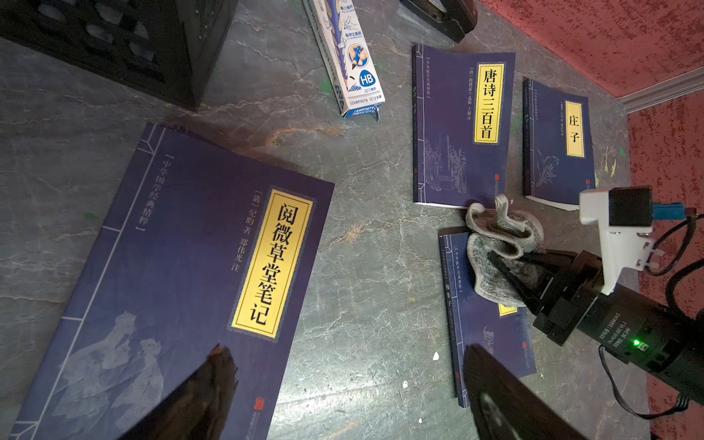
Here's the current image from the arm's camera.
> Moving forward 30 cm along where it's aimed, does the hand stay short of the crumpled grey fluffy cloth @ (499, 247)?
No
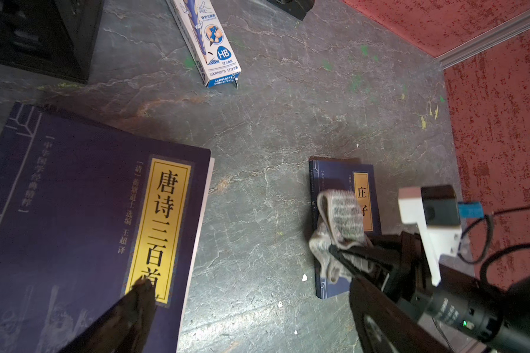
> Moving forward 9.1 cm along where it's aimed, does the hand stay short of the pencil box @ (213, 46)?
Yes
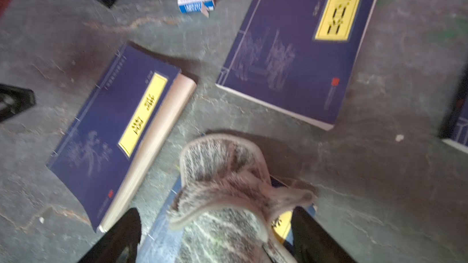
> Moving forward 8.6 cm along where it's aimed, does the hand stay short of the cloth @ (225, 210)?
No
